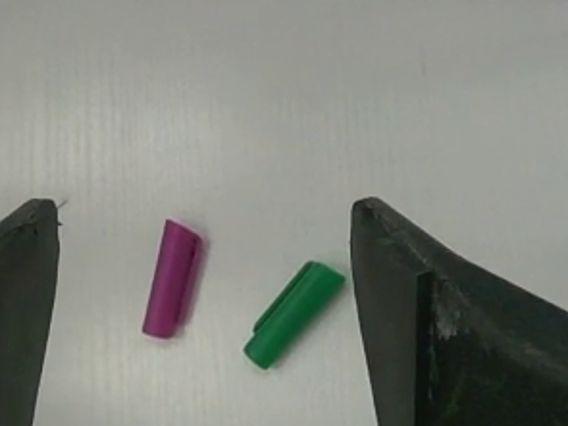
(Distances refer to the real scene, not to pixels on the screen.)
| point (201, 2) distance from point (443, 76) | 101 millimeters |
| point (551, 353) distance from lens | 78 millimeters |
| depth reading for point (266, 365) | 261 millimeters |
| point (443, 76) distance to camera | 268 millimeters |
